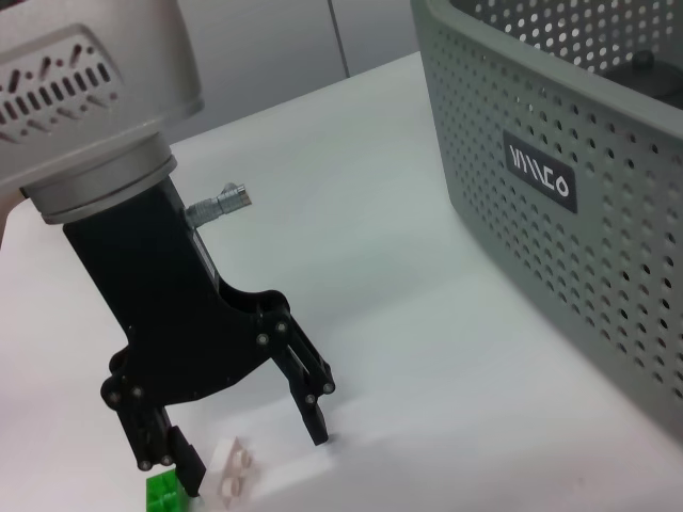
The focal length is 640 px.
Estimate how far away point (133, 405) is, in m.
0.27
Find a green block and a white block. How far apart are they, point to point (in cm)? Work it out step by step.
Green block: at (165, 494), depth ≈ 32.0 cm
White block: at (236, 467), depth ≈ 32.7 cm
Gap across the image ≈ 3.5 cm
Depth gap = 32.7 − 32.0 = 0.7 cm
Straight-line distance = √(gap across the image² + depth gap²) = √(3.5² + 0.7²) = 3.6 cm
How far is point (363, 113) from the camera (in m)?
0.64
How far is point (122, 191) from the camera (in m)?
0.23
